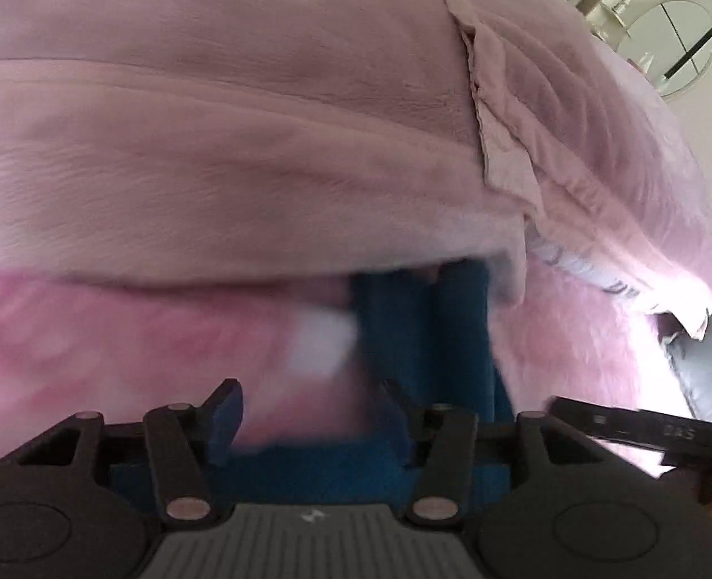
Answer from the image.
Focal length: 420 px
As for the pale quilt at <209, 123> and the spot at pixel <607, 543>, the farther away is the pale quilt at <209, 123>.
In this image, the depth of the spot at pixel <621, 263> is roughly 406 millimeters.
A straight line from the pale quilt at <209, 123> to the spot at pixel <290, 578> would be 129 millimeters long.
The camera sees the spot at pixel <306, 281> at a depth of 234 millimeters.
Along the depth axis, the spot at pixel <394, 33> lies beyond the spot at pixel <442, 461> by 99 millimeters.
Measured from the camera, the spot at pixel <13, 0> is 80 millimeters away.
The Euclidean distance from the spot at pixel <394, 33> to the spot at pixel <607, 543> measures 206 millimeters.
The distance between the lens and the spot at pixel <290, 578> is 46 millimeters.
